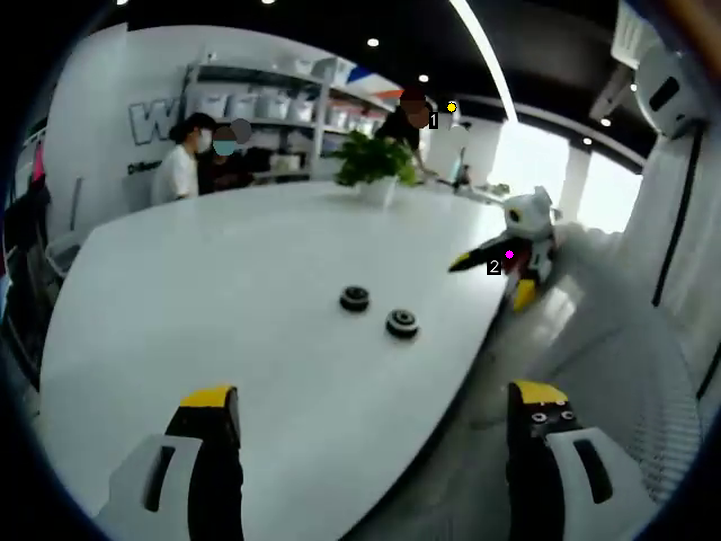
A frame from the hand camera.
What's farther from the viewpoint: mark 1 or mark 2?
Mark 1

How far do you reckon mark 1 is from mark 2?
550.7 centimetres

